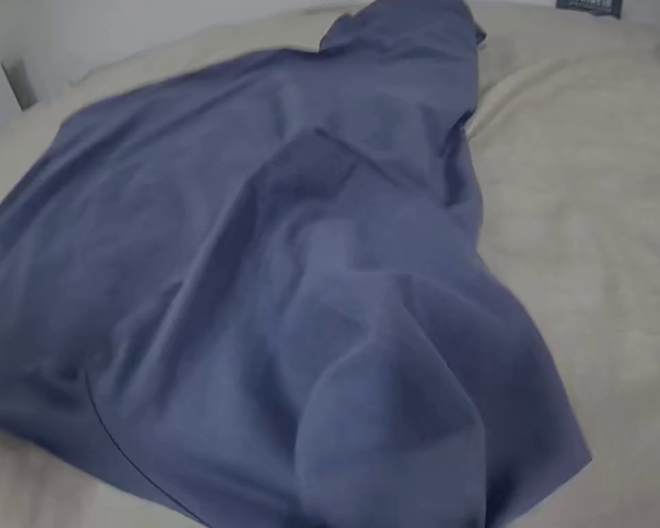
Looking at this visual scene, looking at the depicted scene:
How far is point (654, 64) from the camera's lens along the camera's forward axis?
33.0 centimetres

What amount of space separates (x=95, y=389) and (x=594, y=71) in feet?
1.52

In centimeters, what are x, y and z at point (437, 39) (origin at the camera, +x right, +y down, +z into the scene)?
(8.5, -21.4, 32.7)

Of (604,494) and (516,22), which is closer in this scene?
(604,494)

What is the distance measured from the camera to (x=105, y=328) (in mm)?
194

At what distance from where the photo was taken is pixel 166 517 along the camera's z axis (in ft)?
0.40

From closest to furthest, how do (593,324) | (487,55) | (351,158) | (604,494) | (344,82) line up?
(604,494), (593,324), (351,158), (344,82), (487,55)

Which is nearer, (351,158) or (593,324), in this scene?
(593,324)

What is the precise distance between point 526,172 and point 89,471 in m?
0.27

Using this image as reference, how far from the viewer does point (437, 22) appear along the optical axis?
34.8 cm

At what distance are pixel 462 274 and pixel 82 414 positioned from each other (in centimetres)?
18.3

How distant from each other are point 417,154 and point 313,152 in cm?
5.7

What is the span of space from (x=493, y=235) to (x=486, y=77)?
0.693 feet

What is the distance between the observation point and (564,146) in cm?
21.6

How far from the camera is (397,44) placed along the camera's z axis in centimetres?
33.4

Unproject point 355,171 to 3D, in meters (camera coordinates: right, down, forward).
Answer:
(0.012, -0.050, 0.212)

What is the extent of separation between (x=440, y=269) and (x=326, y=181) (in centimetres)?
8.8

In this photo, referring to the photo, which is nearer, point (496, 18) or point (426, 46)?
point (426, 46)

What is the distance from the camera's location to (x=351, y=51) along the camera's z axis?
0.35 meters

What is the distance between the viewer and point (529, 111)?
0.25m

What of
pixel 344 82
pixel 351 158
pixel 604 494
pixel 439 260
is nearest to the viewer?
pixel 604 494

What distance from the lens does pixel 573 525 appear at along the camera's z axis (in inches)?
3.12

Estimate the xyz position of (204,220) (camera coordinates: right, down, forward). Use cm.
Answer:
(-7.3, -2.8, 22.7)
